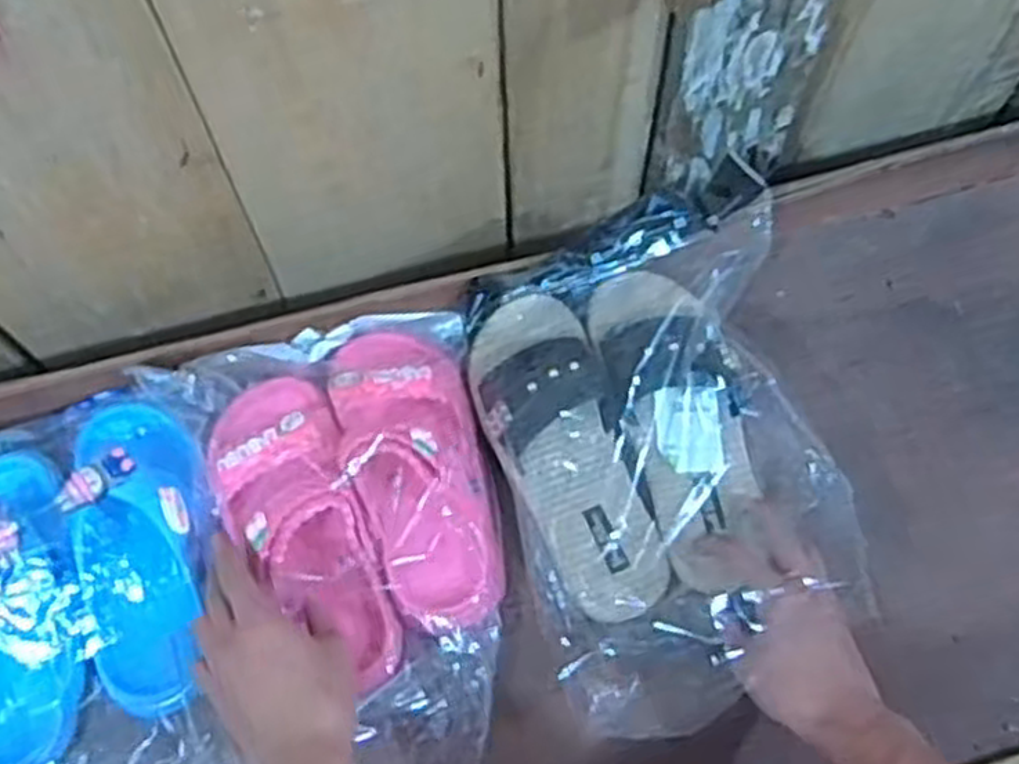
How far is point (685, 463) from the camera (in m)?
0.64
